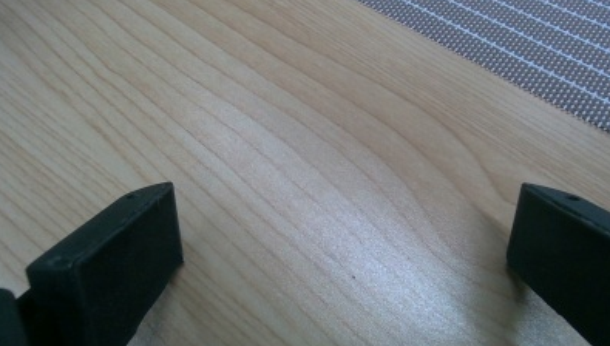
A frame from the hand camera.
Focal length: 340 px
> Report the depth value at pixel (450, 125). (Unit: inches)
4.5 in
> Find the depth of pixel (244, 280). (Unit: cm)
9.3 cm
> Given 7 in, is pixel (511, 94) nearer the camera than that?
yes
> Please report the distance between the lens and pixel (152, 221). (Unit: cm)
7.3 cm
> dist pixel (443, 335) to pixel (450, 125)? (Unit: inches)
2.6 in
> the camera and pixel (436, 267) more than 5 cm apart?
yes
